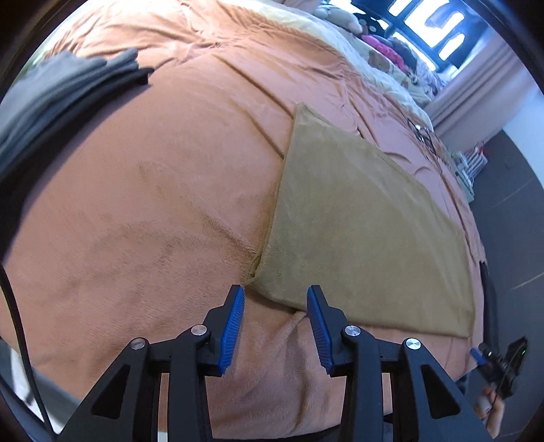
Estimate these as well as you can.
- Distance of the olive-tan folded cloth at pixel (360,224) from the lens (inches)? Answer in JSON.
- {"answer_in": 9.0}
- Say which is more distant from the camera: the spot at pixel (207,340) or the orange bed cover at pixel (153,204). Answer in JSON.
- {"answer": "orange bed cover at pixel (153,204)"}
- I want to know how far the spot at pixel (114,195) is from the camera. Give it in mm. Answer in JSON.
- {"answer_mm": 133}
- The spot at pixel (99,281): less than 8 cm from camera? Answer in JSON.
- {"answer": false}
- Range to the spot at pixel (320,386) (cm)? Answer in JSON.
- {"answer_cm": 13.3}
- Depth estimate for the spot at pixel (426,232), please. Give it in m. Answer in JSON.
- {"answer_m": 0.305}
